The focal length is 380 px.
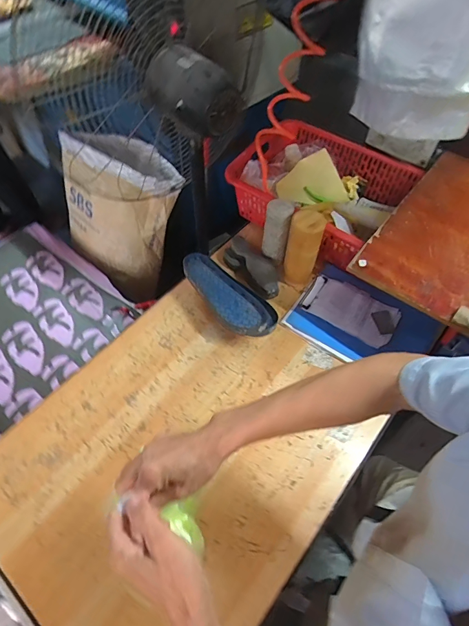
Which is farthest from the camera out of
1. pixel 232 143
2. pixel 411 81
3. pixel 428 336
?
pixel 232 143

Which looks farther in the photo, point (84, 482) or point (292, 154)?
point (292, 154)

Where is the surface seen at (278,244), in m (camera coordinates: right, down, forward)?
(0.113, -0.175, 0.973)

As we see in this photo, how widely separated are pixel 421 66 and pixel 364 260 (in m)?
0.35

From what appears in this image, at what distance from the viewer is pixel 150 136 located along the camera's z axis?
4.760 feet

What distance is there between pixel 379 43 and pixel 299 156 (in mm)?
607

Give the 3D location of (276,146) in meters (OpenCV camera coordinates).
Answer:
(0.128, -0.511, 1.171)

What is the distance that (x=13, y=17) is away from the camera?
137.9 centimetres

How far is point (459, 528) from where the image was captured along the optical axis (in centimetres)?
31.8

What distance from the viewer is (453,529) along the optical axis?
327 mm

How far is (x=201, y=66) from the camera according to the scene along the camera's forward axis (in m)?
0.80

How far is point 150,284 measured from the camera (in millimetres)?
1693

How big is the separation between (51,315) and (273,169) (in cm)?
94.0

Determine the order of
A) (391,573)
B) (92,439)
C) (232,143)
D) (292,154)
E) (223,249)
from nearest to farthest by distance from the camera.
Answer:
1. (391,573)
2. (92,439)
3. (223,249)
4. (292,154)
5. (232,143)

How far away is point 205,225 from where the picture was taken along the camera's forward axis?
2178 mm

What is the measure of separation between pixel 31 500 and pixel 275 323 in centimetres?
62.2

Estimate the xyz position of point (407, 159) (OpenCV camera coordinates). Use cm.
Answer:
(48.0, -42.5, 105.6)

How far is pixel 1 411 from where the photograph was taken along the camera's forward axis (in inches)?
47.42

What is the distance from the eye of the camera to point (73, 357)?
130.8cm

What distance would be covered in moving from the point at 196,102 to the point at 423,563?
0.86 metres

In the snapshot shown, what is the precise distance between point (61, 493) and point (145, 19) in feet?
3.62

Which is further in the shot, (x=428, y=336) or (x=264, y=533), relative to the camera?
(x=428, y=336)
